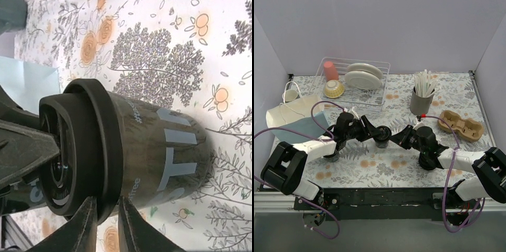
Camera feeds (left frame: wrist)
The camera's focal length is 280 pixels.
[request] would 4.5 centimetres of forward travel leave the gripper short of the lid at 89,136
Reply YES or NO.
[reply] NO
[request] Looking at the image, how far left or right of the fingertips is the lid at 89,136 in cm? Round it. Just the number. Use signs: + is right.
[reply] -1
